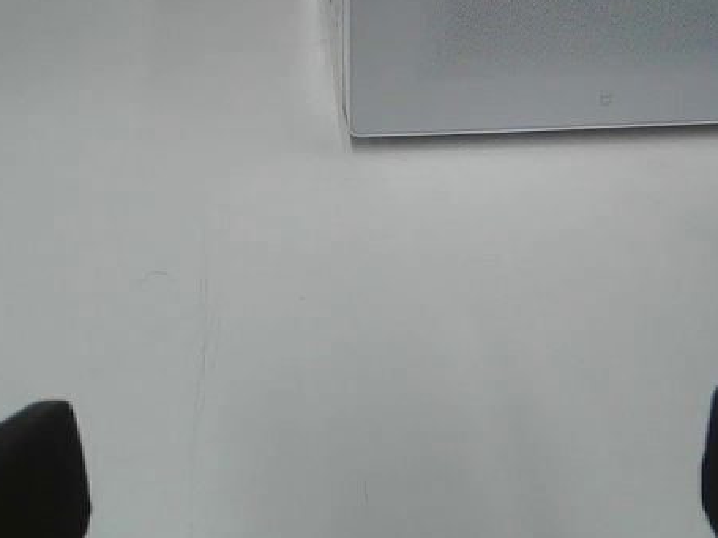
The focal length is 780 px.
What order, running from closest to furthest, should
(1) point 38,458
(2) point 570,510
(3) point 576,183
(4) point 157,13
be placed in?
(1) point 38,458, (2) point 570,510, (3) point 576,183, (4) point 157,13

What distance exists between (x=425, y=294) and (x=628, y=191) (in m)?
0.16

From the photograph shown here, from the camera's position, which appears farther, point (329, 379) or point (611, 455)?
point (329, 379)

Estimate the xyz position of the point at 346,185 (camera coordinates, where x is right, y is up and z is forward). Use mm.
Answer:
(-8, 55, 510)

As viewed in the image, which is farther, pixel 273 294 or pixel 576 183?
pixel 576 183

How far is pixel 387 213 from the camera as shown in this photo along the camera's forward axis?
49.3cm

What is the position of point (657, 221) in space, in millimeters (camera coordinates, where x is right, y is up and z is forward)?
(188, 30, 482)

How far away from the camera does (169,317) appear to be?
443 mm

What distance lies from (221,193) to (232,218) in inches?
0.97

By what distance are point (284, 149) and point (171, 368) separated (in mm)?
182

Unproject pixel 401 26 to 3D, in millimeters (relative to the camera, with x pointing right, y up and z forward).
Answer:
(25, 141, 450)

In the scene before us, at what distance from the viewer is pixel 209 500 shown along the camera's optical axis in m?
0.37

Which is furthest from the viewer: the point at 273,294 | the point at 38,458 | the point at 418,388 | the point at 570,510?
the point at 273,294

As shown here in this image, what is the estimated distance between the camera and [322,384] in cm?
41.3

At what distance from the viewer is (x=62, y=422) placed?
11.6cm

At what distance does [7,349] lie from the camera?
0.43m

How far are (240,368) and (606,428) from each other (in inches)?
7.59

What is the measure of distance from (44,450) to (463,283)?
0.36 metres

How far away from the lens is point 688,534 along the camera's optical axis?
0.36 meters

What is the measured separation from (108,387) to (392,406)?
0.15 metres

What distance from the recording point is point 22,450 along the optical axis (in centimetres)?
10.5

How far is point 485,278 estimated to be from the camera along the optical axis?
1.498 ft
